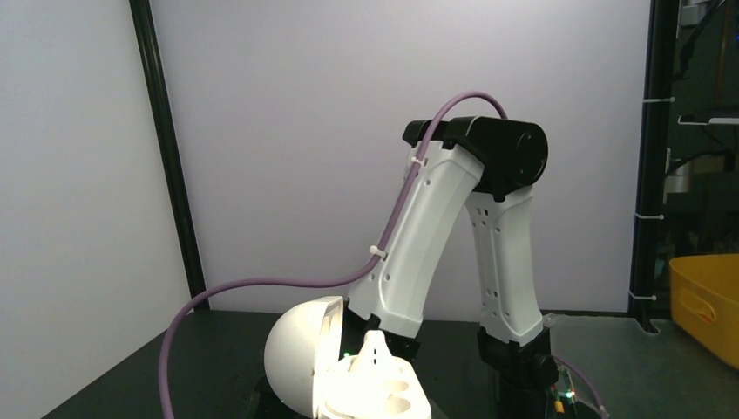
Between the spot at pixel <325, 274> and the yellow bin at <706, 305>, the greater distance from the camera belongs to the spot at pixel <325, 274>.
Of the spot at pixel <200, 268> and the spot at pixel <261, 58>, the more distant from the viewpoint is the spot at pixel <200, 268>.
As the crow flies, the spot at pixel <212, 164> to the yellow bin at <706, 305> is 39.8 inches.
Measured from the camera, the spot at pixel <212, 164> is 35.6 inches away.
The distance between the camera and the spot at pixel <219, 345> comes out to 30.8 inches.
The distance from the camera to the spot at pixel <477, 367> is 25.4 inches.
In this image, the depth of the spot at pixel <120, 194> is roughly 30.9 inches.
